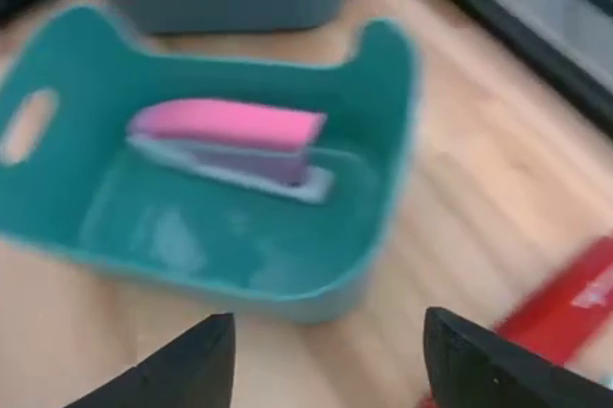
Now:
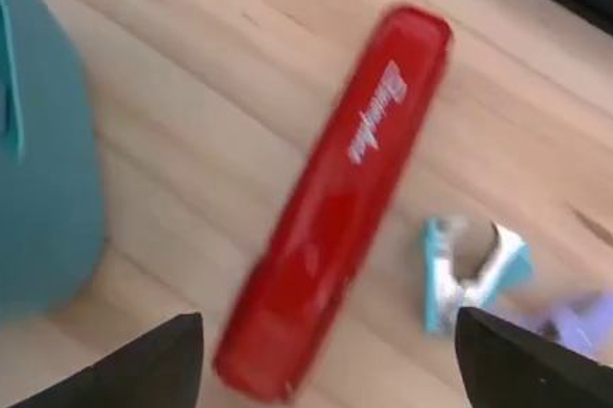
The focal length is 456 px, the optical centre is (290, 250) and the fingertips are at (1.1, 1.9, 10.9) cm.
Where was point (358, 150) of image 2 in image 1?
[581, 301]
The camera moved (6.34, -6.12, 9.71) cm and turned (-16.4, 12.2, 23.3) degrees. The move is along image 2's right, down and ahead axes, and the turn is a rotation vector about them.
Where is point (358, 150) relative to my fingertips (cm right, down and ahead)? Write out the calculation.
In image 1: (581, 301)
Lens distortion: small
With the camera's turn undone = (581, 301) rotated by (16.4, -12.2, -23.3) degrees = (441, 80)
Shift in x = 441 - 358 = 83 px
Pixels from centre = 441 - 290 = 151 px
Depth = (focal length * move right - pixels from centre * move ahead) / shift = (456 * 6.34 - 151 * 9.71) / 83 = (2891.04 - 1466.21) / 83 = 1424.83 / 83 = 17.2 cm
Right of the camera = (x - centre x) * depth / focal length = (358 - 290) * 17.2 / 456 = 2.6 cm
Down from the camera = (y - centre y) * depth / focal length = (150 - 250) * 17.2 / 456 = -3.8 cm
Offset = (right, down, depth) - fingertips = (2.6, -3.8, 17.2) - (1.1, 1.9, 10.9) = (1.5, -5.7, 6.3) cm
If I closed now, would that point be between the fingertips? no
